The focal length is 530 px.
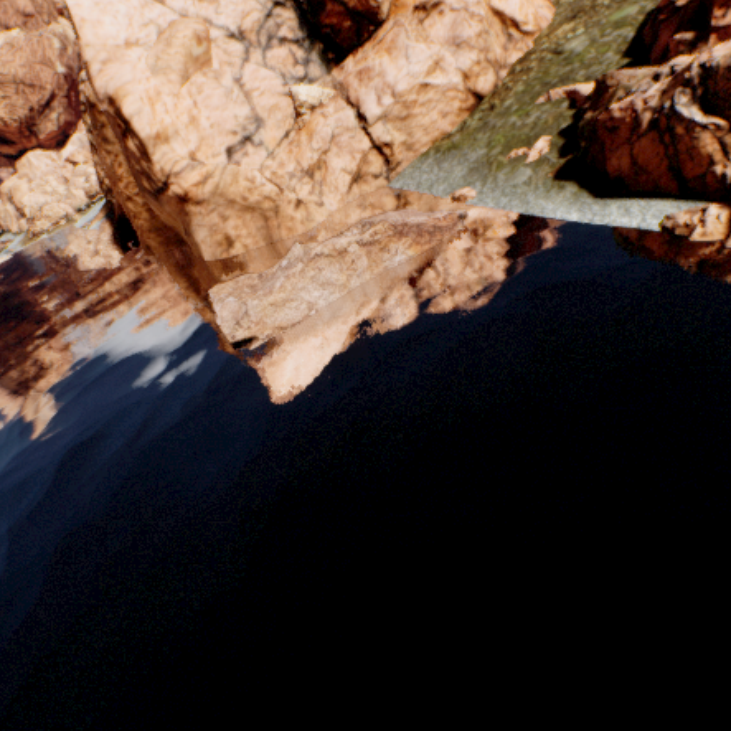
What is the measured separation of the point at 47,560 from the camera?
16244 millimetres

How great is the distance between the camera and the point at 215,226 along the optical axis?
35.5 metres

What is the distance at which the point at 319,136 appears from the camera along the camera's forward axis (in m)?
37.5

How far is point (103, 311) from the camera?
120 feet

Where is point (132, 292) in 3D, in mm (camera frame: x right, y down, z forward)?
(-16987, -5268, 37469)

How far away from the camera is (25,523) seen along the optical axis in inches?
721

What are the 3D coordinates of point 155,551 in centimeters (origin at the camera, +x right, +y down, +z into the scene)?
(-614, 545, 1492)

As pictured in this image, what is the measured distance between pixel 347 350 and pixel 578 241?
9772mm

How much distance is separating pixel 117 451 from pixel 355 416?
10.2 m

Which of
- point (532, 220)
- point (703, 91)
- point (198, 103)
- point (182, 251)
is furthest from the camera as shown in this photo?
point (182, 251)

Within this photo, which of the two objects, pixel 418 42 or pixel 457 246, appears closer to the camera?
pixel 457 246

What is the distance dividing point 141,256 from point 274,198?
17.8 m

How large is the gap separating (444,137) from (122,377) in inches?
972

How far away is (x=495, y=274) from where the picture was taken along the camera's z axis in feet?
69.2

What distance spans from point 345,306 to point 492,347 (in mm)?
8191

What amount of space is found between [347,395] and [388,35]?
103 ft

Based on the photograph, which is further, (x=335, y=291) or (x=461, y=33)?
(x=461, y=33)

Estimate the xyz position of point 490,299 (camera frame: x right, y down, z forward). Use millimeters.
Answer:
(4533, -2398, 19744)

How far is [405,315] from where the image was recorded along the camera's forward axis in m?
21.0

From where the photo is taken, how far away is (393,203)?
3243 cm

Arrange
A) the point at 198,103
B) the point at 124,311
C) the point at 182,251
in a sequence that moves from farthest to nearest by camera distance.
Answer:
1. the point at 182,251
2. the point at 198,103
3. the point at 124,311

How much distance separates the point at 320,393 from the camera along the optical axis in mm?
18619

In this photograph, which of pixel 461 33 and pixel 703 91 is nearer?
pixel 703 91
